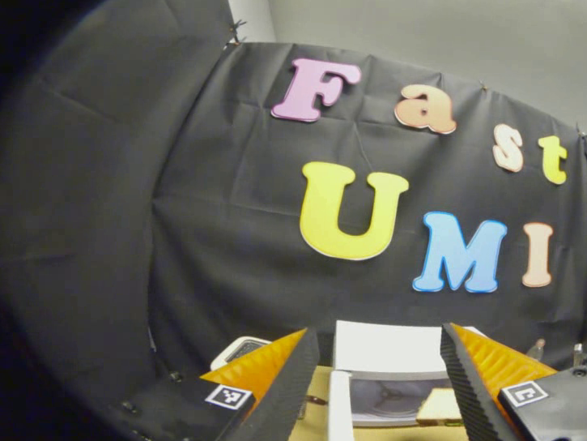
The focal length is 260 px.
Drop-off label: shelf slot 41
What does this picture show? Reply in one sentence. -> A gripper with two orange and black fingers points toward a white object with an open front, in front of a black cloth backdrop decorated with colourful letters.
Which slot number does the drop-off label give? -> Slot 41
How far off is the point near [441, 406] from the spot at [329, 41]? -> 2870 mm
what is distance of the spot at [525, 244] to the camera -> 716 mm
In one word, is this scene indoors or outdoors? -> Indoors
